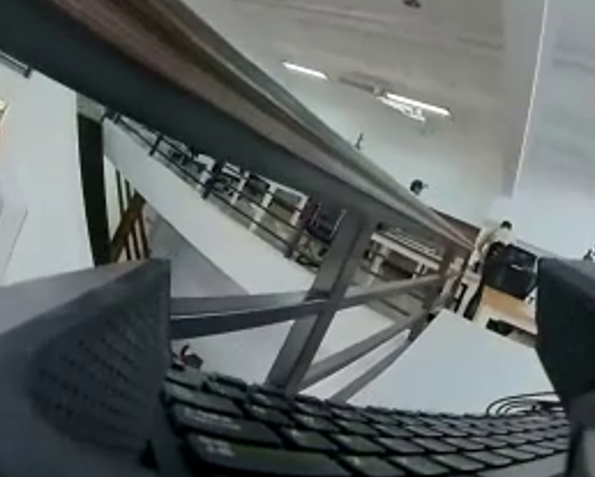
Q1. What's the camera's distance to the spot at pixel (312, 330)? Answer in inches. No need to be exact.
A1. Looks like 21 inches.

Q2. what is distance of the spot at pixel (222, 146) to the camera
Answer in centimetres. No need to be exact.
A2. It's 25 centimetres away.

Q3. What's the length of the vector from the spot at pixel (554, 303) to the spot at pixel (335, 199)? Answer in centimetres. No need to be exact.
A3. Straight line: 36 centimetres.

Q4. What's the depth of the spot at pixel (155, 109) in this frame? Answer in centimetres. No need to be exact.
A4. Looks like 20 centimetres.

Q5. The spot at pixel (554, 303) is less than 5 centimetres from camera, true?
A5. no

